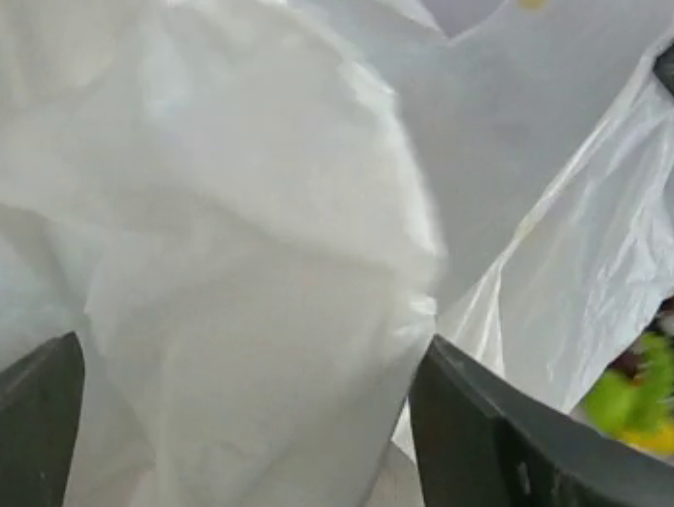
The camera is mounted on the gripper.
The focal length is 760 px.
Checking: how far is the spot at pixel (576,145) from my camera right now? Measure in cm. 28.5 cm.
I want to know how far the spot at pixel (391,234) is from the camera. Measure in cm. 14.2 cm.
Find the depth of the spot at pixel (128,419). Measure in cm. 15.9 cm.
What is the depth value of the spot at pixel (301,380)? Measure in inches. 5.6 in.
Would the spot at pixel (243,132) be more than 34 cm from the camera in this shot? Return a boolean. False
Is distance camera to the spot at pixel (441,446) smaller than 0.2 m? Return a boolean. True
